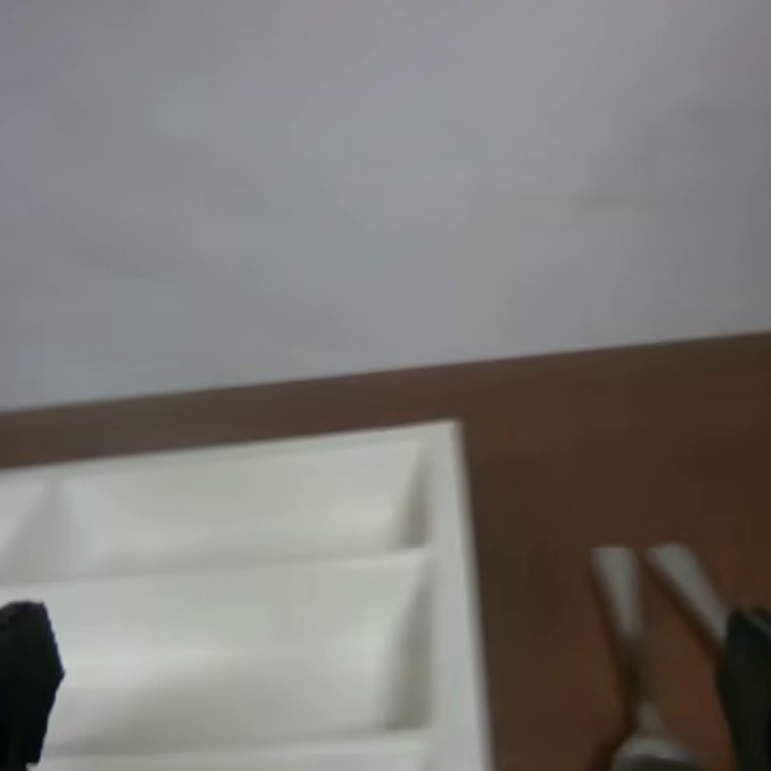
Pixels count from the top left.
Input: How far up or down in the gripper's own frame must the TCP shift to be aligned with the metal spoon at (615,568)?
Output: Down by 0.172 meters.
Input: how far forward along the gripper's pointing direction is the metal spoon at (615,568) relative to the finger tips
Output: 0.224 meters.
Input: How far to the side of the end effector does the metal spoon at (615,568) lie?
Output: Right by 0.124 meters.
